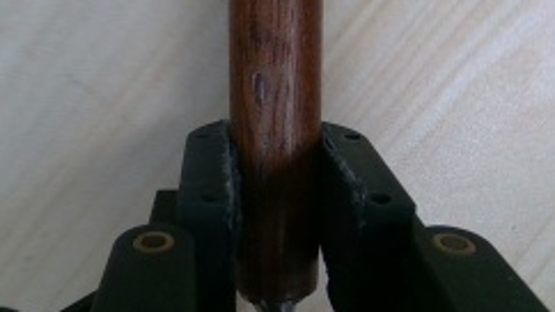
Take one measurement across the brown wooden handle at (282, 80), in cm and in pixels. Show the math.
Real size: about 1.5 cm
Edge pixels: (230, 80), (319, 80)
Size in the image = 319 - 230 = 89 px
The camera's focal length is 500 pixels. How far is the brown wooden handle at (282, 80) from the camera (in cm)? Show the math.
Depth = focal length * real size / size in the image = 500 * 1.5 / 89 = 8.4 cm
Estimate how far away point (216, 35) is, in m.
0.111
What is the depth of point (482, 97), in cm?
11.2
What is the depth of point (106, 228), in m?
0.116
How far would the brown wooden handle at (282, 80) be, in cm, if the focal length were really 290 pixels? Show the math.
Depth = focal length * real size / size in the image = 290 * 1.5 / 89 = 4.9 cm
